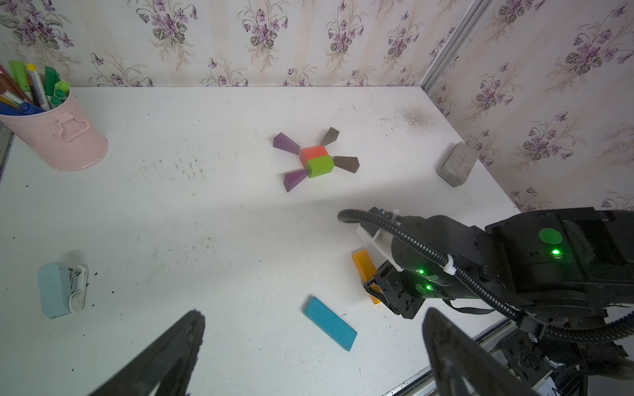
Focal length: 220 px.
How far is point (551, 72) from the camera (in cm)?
60.1
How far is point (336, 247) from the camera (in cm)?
44.6
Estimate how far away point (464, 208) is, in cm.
58.9
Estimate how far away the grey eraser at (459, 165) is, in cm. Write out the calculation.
Real size ≈ 6.9 cm
Endpoints: (448, 157), (469, 173)
Size in the image = √((469 − 448)² + (173 − 157)²) = 26 px
Distance = focal length × real size / size in the image = 220 × 6.9 / 26 = 58.4 cm
